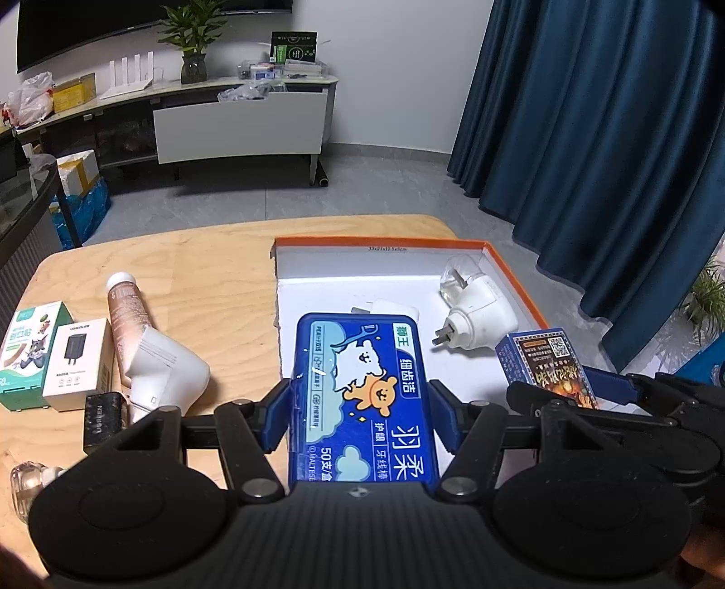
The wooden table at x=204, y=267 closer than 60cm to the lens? yes
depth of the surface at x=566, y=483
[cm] 5.4
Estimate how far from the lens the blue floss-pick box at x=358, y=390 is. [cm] 13.4
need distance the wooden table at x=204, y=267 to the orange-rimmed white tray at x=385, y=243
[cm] 19.1
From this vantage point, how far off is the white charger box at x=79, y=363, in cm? 19.4
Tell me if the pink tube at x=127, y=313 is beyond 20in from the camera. no
